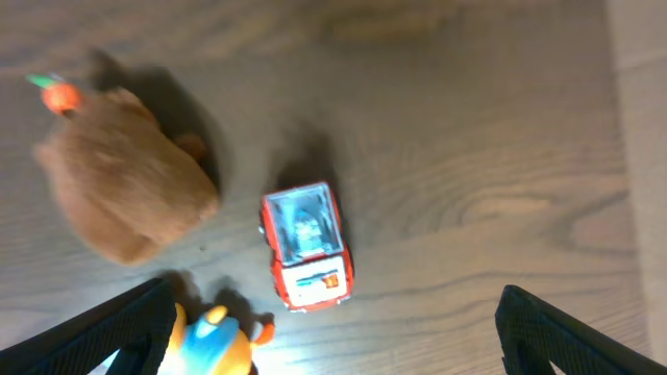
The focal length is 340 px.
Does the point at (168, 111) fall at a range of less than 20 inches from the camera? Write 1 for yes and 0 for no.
1

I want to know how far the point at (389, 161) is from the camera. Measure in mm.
Roughly 294 millimetres from the viewpoint.

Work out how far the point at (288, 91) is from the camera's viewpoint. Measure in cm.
Roughly 28.0 centimetres from the viewpoint.

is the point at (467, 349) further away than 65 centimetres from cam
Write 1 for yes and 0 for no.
0

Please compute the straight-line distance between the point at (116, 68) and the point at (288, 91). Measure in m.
Around 0.134 metres, point to point.

